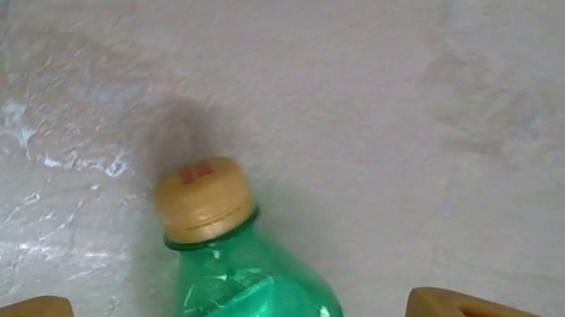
Check whether the yellow cap near 206,201 measures more than 5 centimetres from side to side. No.
From where this photo was taken, how far away is the yellow cap near 206,201 (centimeters)? Somewhere near 16.5 centimetres.
